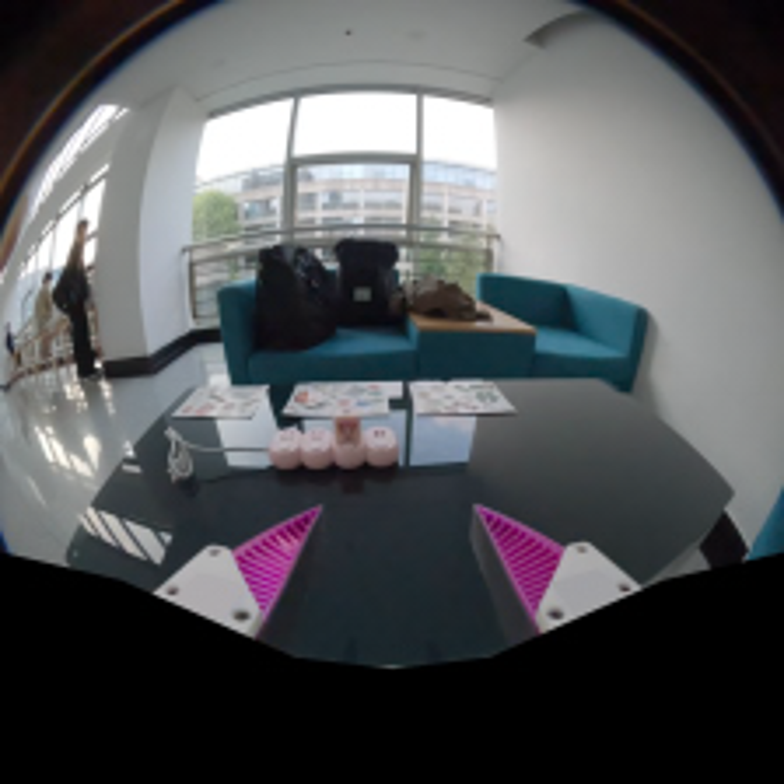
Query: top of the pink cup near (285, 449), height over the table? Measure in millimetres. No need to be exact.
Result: ~33 mm
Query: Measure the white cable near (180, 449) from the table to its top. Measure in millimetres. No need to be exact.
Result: ~38 mm
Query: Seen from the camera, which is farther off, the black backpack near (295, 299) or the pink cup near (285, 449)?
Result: The black backpack
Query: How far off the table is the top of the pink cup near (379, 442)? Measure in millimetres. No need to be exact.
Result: ~34 mm
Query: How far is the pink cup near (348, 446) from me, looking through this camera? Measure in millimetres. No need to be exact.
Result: ~434 mm
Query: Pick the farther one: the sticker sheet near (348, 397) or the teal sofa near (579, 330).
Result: The teal sofa
